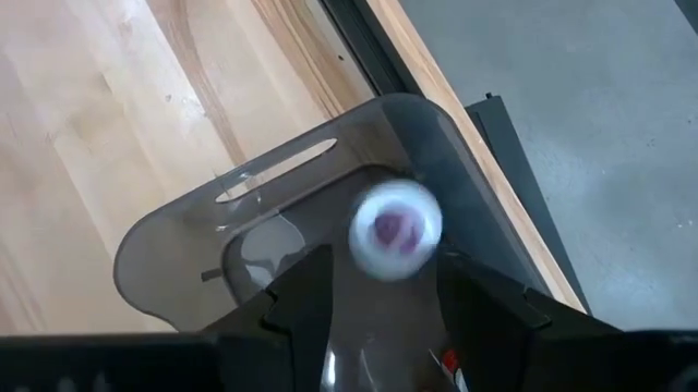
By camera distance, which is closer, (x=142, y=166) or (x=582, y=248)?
(x=142, y=166)

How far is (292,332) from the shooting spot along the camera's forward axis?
6.0 centimetres

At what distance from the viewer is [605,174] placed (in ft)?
3.607

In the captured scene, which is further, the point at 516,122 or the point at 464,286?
the point at 516,122

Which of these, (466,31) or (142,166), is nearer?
(142,166)

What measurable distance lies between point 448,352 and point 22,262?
9.86 inches

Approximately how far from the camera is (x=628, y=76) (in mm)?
1130

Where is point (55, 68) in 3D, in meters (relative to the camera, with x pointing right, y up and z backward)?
(-0.182, 0.079, -0.211)

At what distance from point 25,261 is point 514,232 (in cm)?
28.1

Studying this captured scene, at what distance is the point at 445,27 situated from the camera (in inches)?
44.36

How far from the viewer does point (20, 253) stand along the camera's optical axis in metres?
0.200

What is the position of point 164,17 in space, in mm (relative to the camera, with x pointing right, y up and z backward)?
(-119, 112, -217)

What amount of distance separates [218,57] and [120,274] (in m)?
0.148

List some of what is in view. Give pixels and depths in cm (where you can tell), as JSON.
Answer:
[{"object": "small white-capped bottle", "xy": [395, 229]}, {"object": "grey tray", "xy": [175, 250], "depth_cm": 16.0}]

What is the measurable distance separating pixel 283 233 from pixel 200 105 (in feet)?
0.307

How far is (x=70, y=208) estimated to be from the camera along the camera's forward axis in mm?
204

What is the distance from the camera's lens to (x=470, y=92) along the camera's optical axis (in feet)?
3.645

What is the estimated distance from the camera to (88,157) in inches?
8.15
